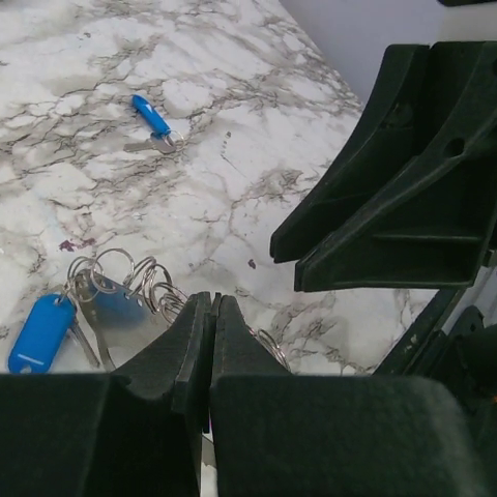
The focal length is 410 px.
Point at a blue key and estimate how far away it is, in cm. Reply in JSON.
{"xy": [50, 320], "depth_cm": 22.9}
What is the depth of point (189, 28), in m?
0.51
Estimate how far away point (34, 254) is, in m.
0.26
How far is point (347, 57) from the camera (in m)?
0.71
